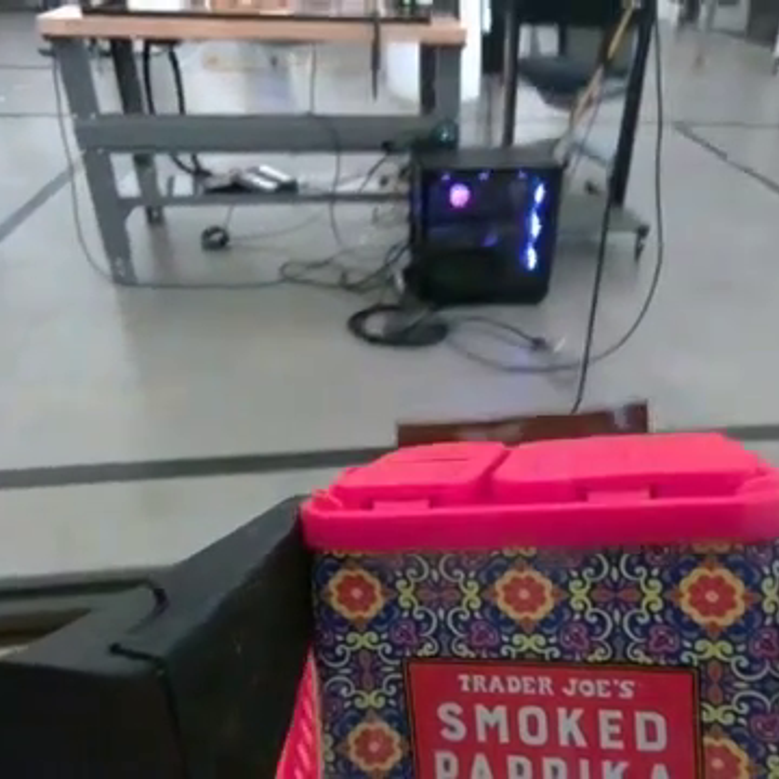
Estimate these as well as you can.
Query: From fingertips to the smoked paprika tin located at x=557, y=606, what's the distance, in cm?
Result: ~2.7 cm
